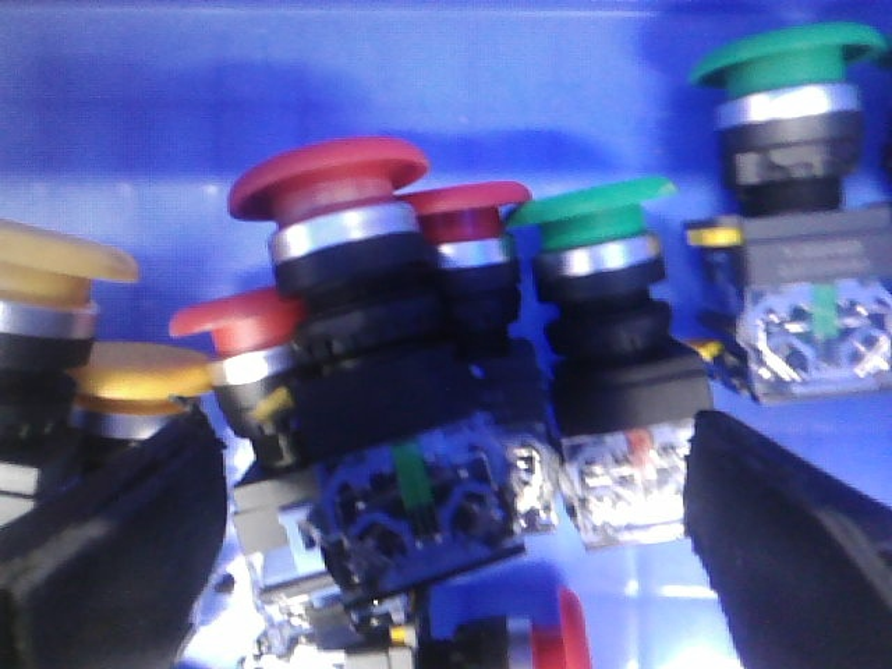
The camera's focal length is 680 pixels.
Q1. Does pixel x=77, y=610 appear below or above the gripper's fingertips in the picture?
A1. below

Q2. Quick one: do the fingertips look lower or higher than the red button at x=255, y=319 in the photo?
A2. lower

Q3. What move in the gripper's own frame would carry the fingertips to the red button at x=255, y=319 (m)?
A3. left by 0.039, up by 0.019 and forward by 0.035

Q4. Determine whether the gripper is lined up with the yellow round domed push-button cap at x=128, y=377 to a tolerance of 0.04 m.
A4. no

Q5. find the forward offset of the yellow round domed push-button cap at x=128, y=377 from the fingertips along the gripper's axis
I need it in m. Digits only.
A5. 0.033

